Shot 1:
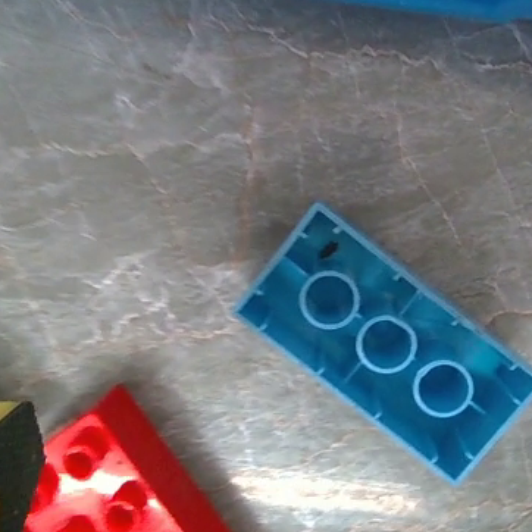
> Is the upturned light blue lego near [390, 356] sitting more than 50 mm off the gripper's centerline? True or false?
false
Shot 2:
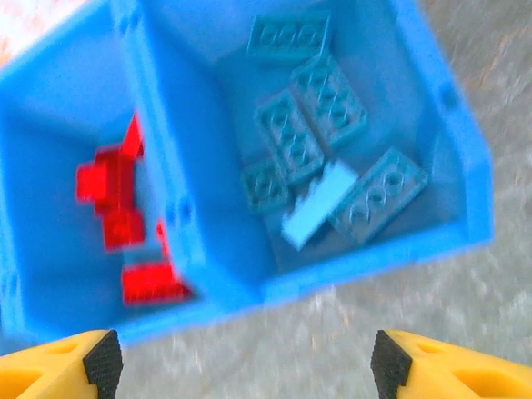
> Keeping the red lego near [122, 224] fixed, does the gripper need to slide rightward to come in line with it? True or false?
false
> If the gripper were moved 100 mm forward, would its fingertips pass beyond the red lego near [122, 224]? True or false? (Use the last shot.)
false
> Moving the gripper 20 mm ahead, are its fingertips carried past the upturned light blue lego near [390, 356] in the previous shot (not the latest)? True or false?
false
